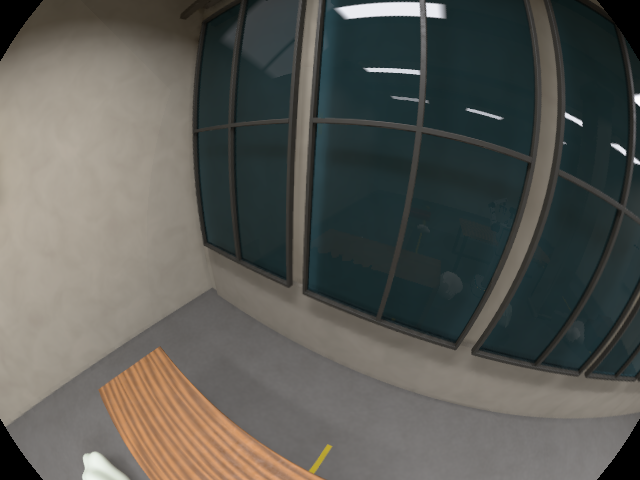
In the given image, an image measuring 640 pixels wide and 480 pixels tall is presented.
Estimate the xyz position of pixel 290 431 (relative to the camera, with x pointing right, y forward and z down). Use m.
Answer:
(-0.252, 1.374, 1.634)

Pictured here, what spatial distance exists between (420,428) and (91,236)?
361.9 cm

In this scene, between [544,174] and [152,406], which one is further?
[152,406]

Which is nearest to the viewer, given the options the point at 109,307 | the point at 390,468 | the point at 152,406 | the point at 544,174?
the point at 544,174

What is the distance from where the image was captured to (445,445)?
1130 millimetres

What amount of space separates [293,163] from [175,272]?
7.107 ft

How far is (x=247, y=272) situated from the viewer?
2278mm

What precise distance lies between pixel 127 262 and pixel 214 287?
4.662 ft

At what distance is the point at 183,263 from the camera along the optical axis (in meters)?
2.490

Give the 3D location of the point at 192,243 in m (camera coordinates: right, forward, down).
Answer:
(-1.666, 2.557, 0.046)

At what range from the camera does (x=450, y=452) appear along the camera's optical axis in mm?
1050

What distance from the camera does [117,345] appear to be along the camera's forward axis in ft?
5.468

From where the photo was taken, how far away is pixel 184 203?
230.3 centimetres

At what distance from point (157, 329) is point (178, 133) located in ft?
7.860

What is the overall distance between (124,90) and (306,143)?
1.967m

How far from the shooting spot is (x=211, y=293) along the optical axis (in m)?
2.916

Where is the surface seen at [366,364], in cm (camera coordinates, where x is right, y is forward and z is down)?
(45.5, 189.3, 121.8)

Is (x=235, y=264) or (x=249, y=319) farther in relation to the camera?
(x=249, y=319)

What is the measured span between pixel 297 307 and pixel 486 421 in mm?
2400

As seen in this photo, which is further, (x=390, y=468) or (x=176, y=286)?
(x=176, y=286)

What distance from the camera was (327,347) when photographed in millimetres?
2076

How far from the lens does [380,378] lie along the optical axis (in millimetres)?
1877

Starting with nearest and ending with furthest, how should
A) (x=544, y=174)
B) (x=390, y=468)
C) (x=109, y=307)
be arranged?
1. (x=544, y=174)
2. (x=390, y=468)
3. (x=109, y=307)
